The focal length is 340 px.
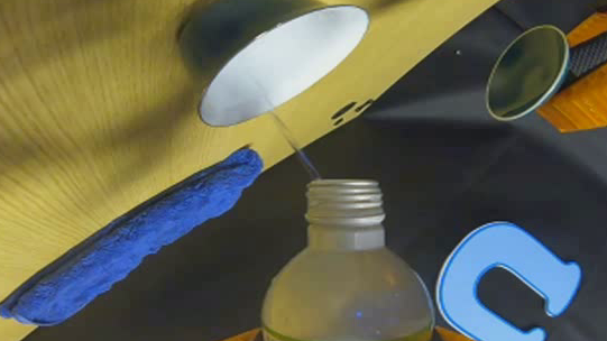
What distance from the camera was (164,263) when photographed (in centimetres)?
47.9

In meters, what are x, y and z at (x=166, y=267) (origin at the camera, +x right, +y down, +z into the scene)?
(-0.217, 0.160, 0.475)

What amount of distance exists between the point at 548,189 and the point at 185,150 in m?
0.62

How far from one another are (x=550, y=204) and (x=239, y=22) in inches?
25.56

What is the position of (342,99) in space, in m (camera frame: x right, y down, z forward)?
(0.057, -0.124, 0.505)

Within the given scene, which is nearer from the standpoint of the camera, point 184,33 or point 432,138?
point 184,33

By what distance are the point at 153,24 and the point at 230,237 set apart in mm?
438

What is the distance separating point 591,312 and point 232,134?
77.5 centimetres

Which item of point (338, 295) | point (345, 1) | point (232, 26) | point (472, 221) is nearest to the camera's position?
point (338, 295)

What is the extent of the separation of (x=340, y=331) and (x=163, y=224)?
0.29 metres

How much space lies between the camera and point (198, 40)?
137mm

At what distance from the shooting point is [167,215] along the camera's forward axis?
1.102 feet

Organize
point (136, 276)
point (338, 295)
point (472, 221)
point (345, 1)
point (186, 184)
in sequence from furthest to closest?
point (472, 221), point (136, 276), point (186, 184), point (345, 1), point (338, 295)

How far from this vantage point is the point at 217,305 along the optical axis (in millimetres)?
447

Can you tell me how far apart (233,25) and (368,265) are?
0.12 m

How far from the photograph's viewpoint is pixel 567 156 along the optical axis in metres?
0.50

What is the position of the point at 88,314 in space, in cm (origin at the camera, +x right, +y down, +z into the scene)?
(-36.0, 23.6, 40.5)

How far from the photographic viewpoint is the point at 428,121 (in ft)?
2.13

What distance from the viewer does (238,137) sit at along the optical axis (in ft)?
1.20

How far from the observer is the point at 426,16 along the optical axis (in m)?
0.34

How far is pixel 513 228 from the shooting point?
1.792 feet

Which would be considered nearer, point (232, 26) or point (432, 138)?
point (232, 26)

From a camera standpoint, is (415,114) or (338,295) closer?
(338,295)
